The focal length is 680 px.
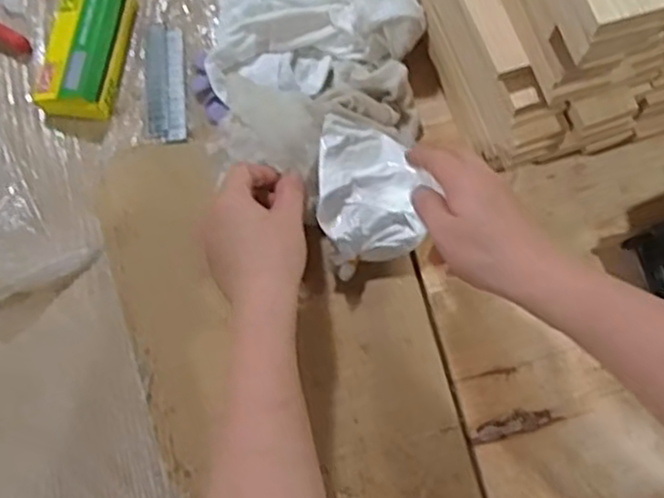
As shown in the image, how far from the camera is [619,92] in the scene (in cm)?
45.2

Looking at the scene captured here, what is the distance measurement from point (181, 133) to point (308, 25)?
14.5 centimetres

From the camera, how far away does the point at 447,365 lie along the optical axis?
538mm

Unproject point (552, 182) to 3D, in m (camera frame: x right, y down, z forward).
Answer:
(0.189, -0.057, 0.575)

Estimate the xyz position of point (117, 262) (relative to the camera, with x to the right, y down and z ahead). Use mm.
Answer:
(-175, 12, 580)

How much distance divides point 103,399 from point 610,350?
379mm

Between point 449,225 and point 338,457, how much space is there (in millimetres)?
209

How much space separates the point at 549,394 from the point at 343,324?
0.565ft

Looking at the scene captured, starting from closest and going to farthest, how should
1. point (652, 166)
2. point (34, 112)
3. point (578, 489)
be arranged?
point (578, 489) < point (652, 166) < point (34, 112)

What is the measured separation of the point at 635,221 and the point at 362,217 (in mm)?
231

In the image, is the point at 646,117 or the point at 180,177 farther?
the point at 180,177

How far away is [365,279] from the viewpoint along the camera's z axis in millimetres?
563

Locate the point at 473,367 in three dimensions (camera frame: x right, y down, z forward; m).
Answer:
(0.113, 0.094, 0.536)

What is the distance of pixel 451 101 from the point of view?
583mm

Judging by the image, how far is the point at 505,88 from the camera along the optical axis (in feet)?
1.480

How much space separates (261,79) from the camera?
592mm

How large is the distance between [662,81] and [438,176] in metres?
0.195

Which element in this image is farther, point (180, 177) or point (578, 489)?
point (180, 177)

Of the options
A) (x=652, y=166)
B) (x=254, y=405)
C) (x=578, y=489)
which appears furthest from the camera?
(x=652, y=166)

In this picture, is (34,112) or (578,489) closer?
(578,489)

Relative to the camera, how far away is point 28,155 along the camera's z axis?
2.016 ft

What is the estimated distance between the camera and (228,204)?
474 mm

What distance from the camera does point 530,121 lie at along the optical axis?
459mm
